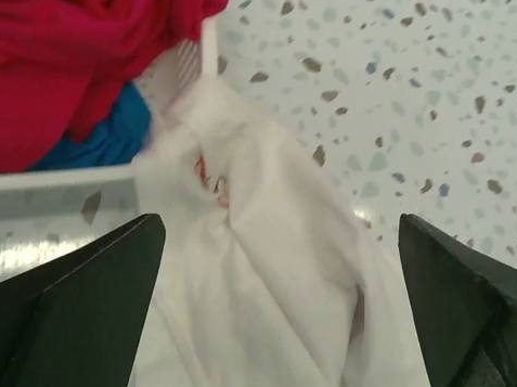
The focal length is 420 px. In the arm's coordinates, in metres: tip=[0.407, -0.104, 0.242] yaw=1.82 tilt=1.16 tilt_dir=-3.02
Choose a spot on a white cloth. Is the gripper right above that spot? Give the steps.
White cloth: at (282, 309)
Where the gripper would land: (216, 257)
Error right in the picture ≈ 0.049 m
Error up in the picture ≈ -0.038 m
Picture right, in the arm's axes = (cos(yaw), sin(yaw)) = (cos(1.82), sin(1.82)) = (-0.247, 0.969)
Picture up, in the arm's axes = (-sin(yaw), cos(yaw)) = (-0.969, -0.247)
Move = error right * picture right + error up * picture up = 0.049 * (-0.247, 0.969) + (-0.038) * (-0.969, -0.247) = (0.025, 0.057) m
New position = tip + move = (0.407, -0.104) + (0.025, 0.057) = (0.432, -0.047) m
Length of the move = sqrt(0.025^2 + 0.057^2) = 0.062 m
Lined up (within 0.02 m)? 0.062 >= 0.02, so no
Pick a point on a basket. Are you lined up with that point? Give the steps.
Basket: at (177, 68)
Where the gripper would land: (216, 257)
Error right in the picture ≈ -0.044 m
Error up in the picture ≈ 0.171 m
Picture right, in the arm's axes = (cos(yaw), sin(yaw)) = (cos(1.82), sin(1.82)) = (-0.247, 0.969)
Picture up, in the arm's axes = (-sin(yaw), cos(yaw)) = (-0.969, -0.247)
Move = error right * picture right + error up * picture up = -0.044 * (-0.247, 0.969) + 0.171 * (-0.969, -0.247) = (-0.155, -0.085) m
New position = tip + move = (0.407, -0.104) + (-0.155, -0.085) = (0.252, -0.189) m
Length of the move = sqrt((-0.155)^2 + (-0.085)^2) = 0.177 m
Lined up (within 0.02 m)? 0.177 >= 0.02, so no
